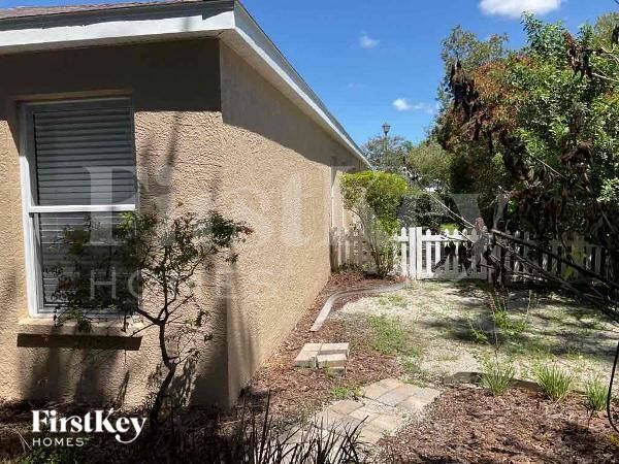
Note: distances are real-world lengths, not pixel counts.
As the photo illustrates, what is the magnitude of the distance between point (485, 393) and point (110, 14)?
4.40 metres

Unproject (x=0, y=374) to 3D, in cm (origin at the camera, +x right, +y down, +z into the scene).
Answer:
(-284, 131, 432)

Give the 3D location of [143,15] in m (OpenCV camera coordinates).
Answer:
(-1.27, -1.65, 3.59)

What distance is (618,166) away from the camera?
6.46 metres

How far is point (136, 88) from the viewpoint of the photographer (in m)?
3.89

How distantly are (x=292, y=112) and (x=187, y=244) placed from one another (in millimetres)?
3860

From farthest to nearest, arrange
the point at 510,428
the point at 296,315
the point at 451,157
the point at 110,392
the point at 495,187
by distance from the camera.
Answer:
the point at 451,157, the point at 495,187, the point at 296,315, the point at 110,392, the point at 510,428

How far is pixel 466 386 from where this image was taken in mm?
4352

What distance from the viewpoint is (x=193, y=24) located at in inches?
139

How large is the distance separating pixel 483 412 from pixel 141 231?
3.00 metres

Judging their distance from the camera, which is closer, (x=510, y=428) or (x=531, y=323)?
(x=510, y=428)

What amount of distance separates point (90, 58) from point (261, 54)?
1.46m

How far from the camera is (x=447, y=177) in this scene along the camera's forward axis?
19.8 meters

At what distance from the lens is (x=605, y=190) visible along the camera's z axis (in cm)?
623

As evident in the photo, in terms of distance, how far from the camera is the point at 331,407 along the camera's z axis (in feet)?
12.8

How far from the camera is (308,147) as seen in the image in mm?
8078

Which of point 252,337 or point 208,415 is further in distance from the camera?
point 252,337

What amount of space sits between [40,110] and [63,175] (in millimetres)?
613

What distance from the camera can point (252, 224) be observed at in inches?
183

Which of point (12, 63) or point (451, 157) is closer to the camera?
point (12, 63)

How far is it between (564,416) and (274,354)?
293 cm

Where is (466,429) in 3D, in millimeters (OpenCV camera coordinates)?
(1171, 1471, 3500)

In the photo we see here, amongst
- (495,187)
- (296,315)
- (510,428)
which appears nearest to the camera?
(510,428)
